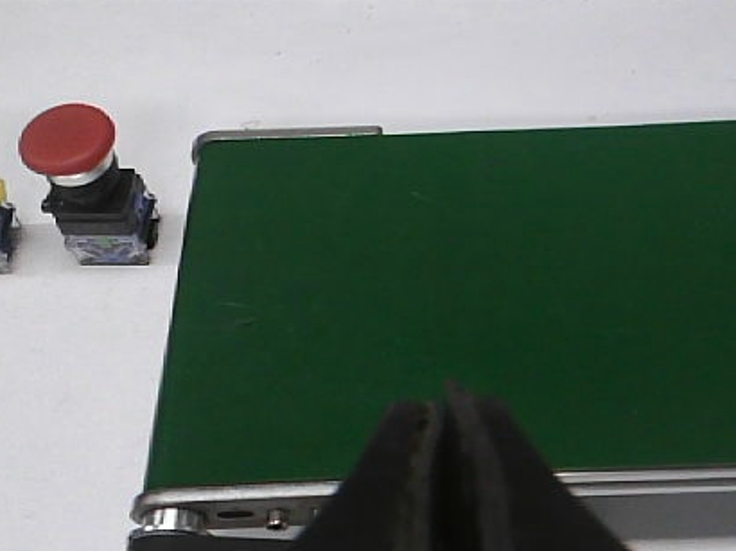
Q: Has the red button at (81, 182) got more than 0.28 m of space between it and the camera? Write 1 for yes and 0 for no.
A: 1
Q: Please give distance of the red button at (81, 182) from the white table at (22, 440). Use metres. Leave out the unit.
A: 0.109
Q: Find the distance between the spot at (693, 74) and the camera. Use metres. Leave out the unit.
A: 0.469
Q: how far is it the spot at (428, 121) to the spot at (264, 155)
Use metres. Leave out the unit.
A: 0.125
Q: Is the spot at (428, 121) in excess of 0.63 m from the lens? Write 1 for yes and 0 for no.
A: 0
Q: How far away does the white table at (22, 440) sit from the point where this was shot (metres)? Leave out the unit.
A: 0.379
Q: Could you tell me how far apart the spot at (255, 535) and the spot at (693, 74) really are (metres)? Leave out the unit.
A: 0.338
